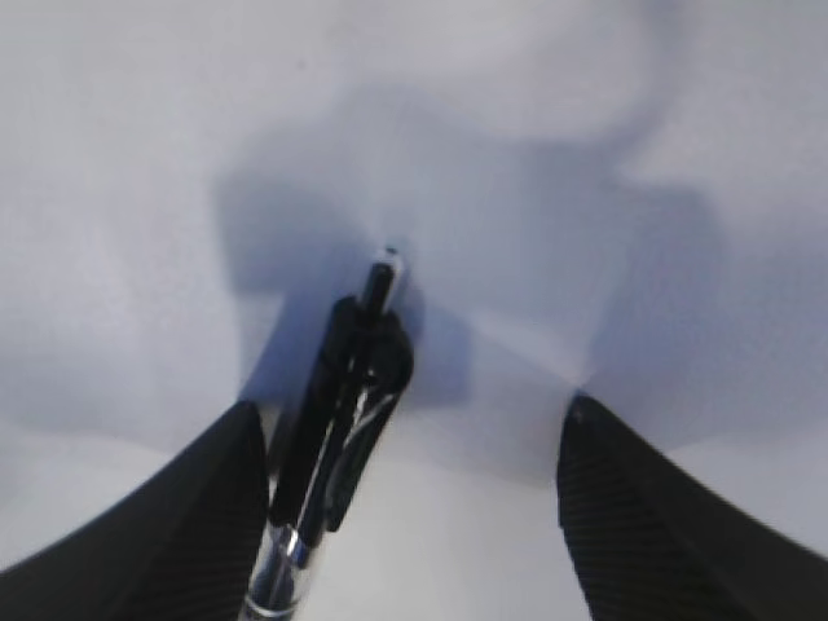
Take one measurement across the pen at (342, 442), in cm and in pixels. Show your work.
Actual span: about 1.4 cm
Edges: (296, 427), (371, 452)
Span in the image = sqrt((371 - 296)^2 + (452 - 427)^2) = 79 px
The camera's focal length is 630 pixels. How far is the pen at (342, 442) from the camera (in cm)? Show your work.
Depth = focal length * actual span / span in the image = 630 * 1.4 / 79 = 11.2 cm
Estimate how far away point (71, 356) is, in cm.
11.6
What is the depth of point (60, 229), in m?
0.10
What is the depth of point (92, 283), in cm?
10.9
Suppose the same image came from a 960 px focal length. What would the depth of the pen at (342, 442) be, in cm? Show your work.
Depth = focal length * actual span / span in the image = 960 * 1.4 / 79 = 17.0 cm
